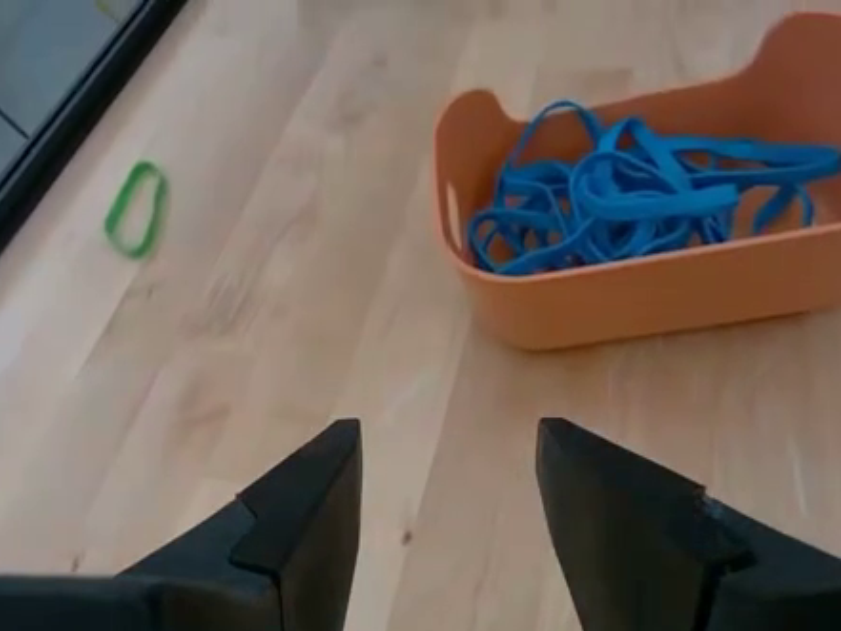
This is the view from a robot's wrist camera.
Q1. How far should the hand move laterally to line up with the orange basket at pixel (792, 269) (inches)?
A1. 4.4 in to the right

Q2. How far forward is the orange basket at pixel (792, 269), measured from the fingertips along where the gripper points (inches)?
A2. 3.5 in

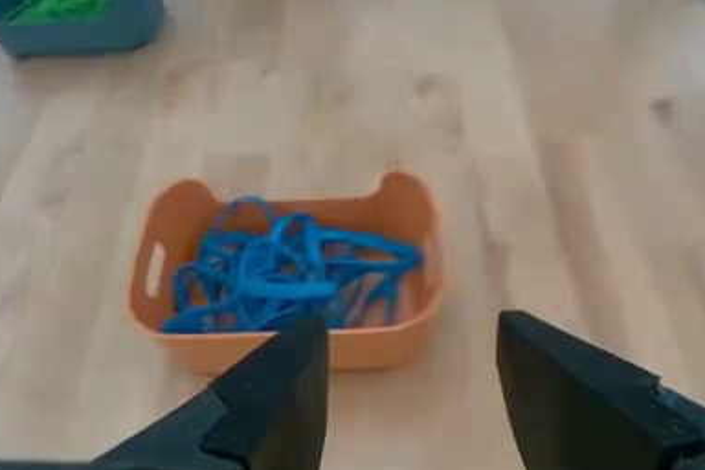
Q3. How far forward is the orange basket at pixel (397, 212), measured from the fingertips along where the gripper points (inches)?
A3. 9.2 in

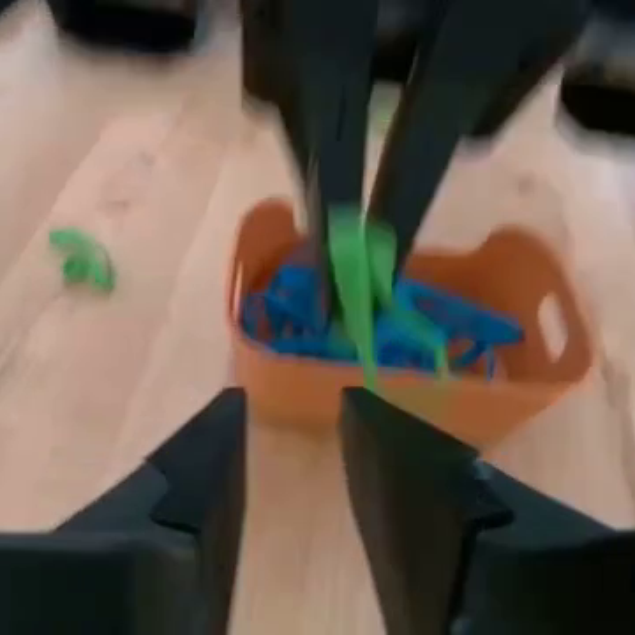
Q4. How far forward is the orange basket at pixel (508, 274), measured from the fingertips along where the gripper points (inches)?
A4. 7.3 in

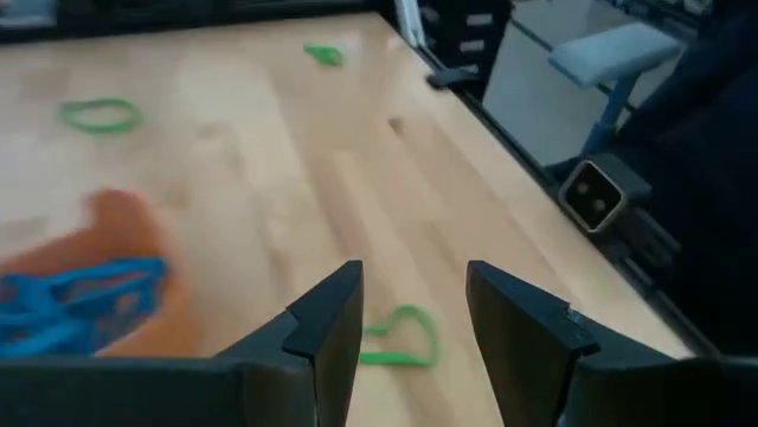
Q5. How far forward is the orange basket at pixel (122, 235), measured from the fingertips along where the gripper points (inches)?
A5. 4.5 in

